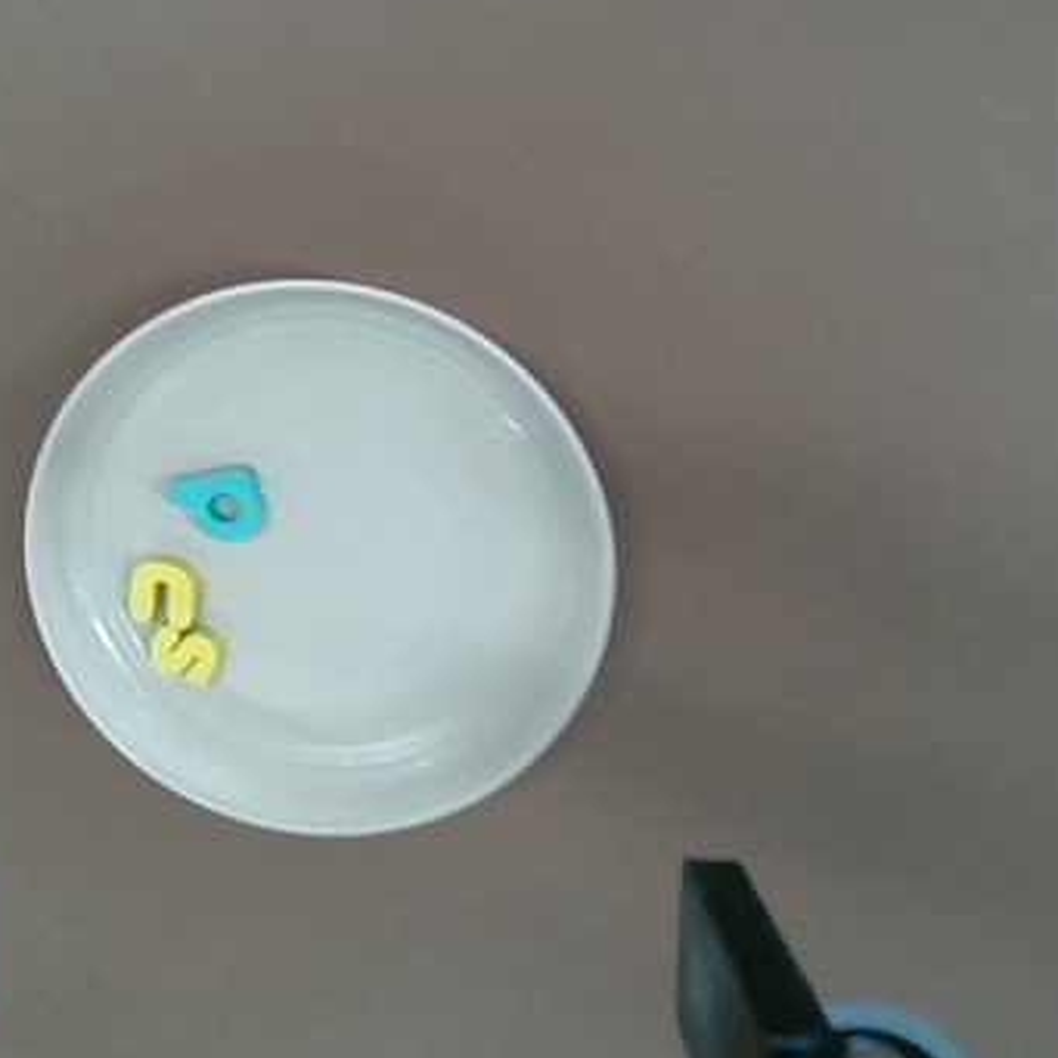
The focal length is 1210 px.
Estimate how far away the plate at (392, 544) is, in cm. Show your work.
Physical span ≈ 19.6 cm
Edges: (26, 556), (612, 556)
Apparent span = 612 − 26 = 586 px
Depth = focal length × physical span ÷ apparent span = 1210 × 19.6 ÷ 586 = 40.5 cm
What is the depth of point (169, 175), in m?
0.391
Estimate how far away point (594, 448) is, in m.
0.405
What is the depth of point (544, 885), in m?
0.454
